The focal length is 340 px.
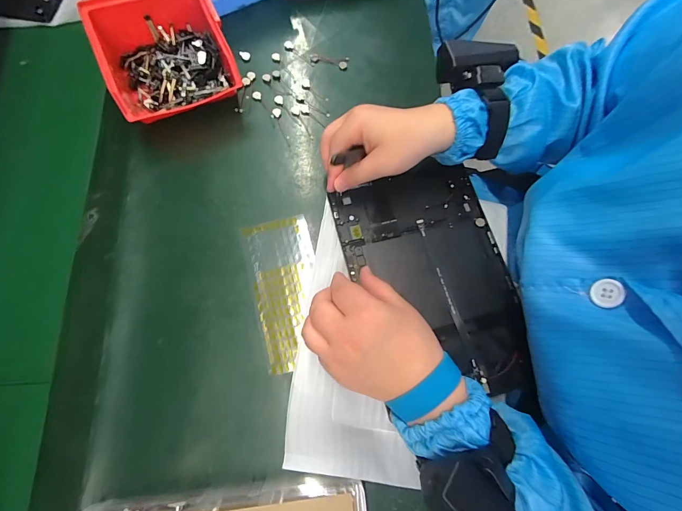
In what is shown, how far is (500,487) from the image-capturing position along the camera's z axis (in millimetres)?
206

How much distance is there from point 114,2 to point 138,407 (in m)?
0.40

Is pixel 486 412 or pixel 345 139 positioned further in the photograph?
pixel 345 139

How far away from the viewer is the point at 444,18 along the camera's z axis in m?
0.70

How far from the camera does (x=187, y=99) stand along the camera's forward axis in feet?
1.20

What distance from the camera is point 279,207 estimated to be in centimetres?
35.9

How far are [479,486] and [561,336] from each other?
118mm

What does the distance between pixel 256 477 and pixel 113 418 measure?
13.7 centimetres

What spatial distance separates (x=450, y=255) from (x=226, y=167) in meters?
0.26

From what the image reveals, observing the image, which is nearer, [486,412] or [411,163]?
[486,412]

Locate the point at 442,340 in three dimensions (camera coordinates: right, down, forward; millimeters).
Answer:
(98, 81, 324)

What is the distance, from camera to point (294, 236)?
0.35 meters

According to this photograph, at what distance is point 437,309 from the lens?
1.083 ft

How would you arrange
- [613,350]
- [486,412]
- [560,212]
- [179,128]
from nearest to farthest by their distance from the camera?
[613,350] → [486,412] → [560,212] → [179,128]

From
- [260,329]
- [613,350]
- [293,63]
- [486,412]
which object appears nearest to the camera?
[613,350]

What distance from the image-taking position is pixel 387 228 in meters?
0.35

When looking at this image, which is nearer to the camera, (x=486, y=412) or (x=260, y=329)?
(x=486, y=412)

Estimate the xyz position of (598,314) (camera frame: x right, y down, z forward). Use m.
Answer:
(0.174, 0.040, 0.229)

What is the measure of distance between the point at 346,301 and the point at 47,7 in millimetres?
533

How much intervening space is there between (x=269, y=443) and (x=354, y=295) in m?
0.16

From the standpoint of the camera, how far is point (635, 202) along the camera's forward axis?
227 mm

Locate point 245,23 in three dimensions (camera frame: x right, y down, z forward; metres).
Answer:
(-0.122, -0.298, 0.432)

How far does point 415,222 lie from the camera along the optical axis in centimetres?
35.5
